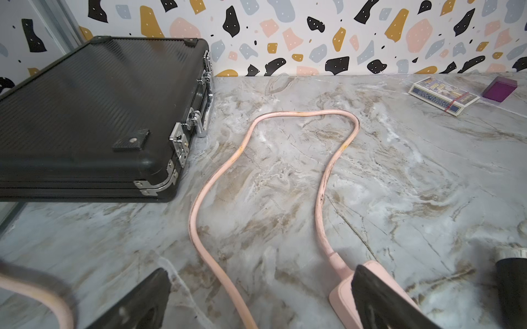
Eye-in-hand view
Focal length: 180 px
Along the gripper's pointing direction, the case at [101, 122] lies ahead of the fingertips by 11.9 cm.
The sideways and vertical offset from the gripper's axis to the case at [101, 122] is 15.5 cm left and 4.6 cm up.
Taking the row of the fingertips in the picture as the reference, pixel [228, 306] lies below it.
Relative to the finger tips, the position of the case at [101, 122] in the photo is higher.
